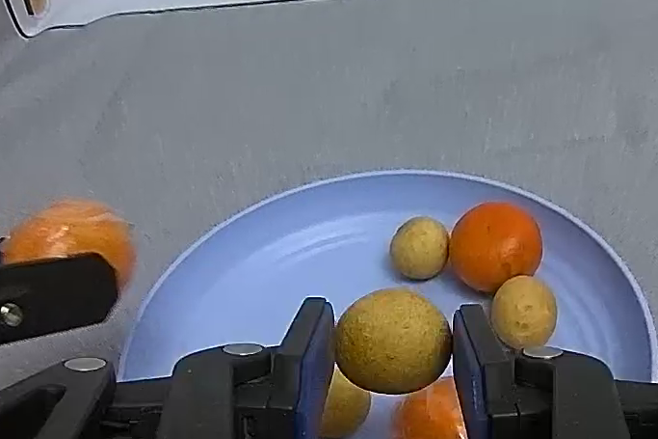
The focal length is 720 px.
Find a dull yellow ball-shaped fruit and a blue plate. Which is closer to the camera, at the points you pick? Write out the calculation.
Dull yellow ball-shaped fruit: pixel (393, 337), depth: about 13.3 cm
Blue plate: pixel (324, 236), depth: about 32.9 cm
Comparison: 13.3 < 32.9
Closer: dull yellow ball-shaped fruit
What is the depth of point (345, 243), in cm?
32.8
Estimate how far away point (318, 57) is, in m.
0.486
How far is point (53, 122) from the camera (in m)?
0.454
